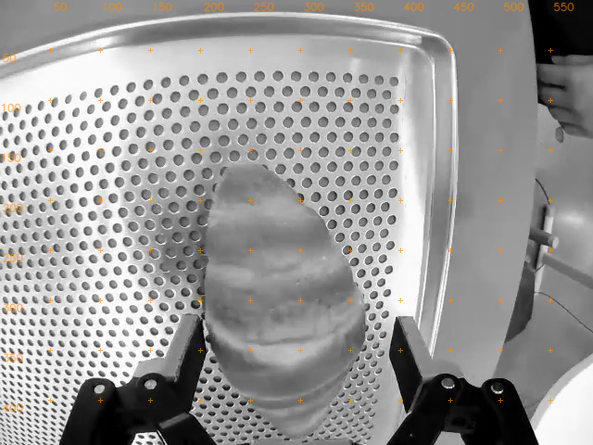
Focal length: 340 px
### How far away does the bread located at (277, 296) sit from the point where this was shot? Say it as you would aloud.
Twelve centimetres.

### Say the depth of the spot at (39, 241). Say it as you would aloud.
Thirteen centimetres.

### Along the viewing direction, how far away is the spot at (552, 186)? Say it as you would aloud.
One hundred thirty-one centimetres.

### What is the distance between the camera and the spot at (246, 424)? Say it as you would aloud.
Eighteen centimetres.

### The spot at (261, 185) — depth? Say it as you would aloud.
Twelve centimetres.

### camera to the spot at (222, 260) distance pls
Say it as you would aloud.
Twelve centimetres.

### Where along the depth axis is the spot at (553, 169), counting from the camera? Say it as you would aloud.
One hundred twenty-nine centimetres.

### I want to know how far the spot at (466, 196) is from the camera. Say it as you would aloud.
Seventeen centimetres.

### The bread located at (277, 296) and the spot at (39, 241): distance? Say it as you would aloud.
Twelve centimetres.

